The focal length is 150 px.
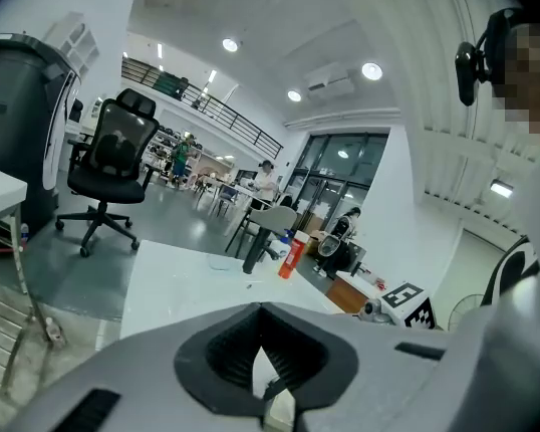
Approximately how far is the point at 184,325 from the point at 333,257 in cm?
334.7

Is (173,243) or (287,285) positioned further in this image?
(173,243)

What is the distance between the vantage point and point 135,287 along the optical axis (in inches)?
8.38

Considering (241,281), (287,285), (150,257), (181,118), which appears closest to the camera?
(150,257)

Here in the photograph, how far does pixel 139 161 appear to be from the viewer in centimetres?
98.5

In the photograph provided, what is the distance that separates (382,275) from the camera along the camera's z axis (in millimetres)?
2839

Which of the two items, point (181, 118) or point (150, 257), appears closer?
point (150, 257)

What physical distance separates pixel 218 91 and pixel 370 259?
7.665m

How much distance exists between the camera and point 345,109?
466.2 cm

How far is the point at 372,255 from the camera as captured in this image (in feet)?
10.387

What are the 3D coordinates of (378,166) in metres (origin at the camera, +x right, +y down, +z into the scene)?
(2.998, -1.395, 3.669)

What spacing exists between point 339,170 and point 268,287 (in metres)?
5.456

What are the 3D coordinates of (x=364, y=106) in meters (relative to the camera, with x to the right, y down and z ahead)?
(3.193, -3.656, 4.104)

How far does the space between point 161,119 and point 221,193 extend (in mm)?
4303

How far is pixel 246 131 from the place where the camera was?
605.7 cm

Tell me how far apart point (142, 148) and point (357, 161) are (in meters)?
5.490

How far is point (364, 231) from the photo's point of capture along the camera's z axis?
3499 mm

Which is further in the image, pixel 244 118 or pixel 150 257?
pixel 244 118

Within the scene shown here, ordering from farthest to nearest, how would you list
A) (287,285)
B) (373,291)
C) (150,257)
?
(373,291), (287,285), (150,257)

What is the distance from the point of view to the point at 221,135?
554.1cm

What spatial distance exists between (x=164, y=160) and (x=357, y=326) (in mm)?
6353

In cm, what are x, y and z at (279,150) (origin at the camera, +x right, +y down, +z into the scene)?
(49.6, -325.8, 725.7)

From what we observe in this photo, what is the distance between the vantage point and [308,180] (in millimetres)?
5883
